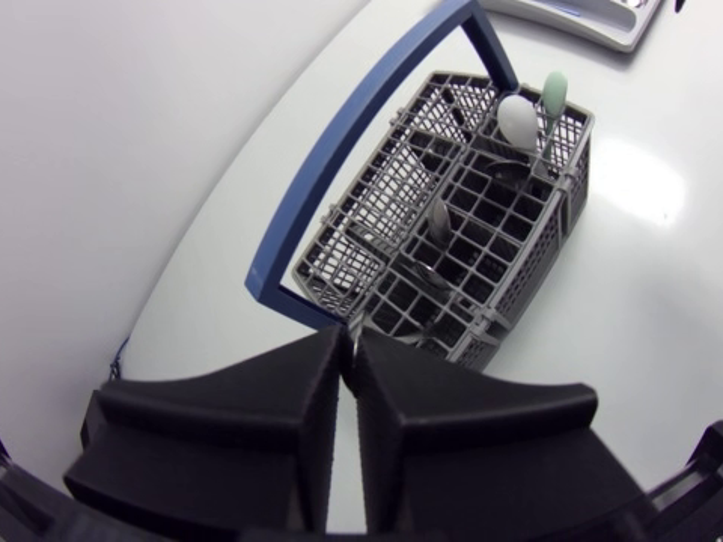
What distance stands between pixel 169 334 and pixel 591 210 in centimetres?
69.5

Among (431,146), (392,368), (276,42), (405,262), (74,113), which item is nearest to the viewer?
(392,368)

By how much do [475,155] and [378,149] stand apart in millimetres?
83

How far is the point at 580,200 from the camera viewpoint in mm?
244

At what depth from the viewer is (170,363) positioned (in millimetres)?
556

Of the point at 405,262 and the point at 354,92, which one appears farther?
the point at 405,262

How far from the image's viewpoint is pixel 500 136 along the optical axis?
8.08 inches

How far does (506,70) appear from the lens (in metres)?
0.19

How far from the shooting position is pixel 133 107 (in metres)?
0.45

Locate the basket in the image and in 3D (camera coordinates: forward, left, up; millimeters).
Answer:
(463, 226), at (208, -65, 27)

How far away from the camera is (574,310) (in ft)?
0.83

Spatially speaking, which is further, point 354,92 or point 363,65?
point 363,65

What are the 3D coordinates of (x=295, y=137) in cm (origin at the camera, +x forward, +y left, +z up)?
(53.6, 11.0, 22.3)

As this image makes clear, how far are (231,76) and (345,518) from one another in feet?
2.36

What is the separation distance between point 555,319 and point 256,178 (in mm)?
505

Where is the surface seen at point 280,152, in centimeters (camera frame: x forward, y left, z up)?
(54.6, 13.7, 20.1)

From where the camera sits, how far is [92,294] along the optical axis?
1.928 feet

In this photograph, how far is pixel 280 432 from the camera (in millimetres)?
38
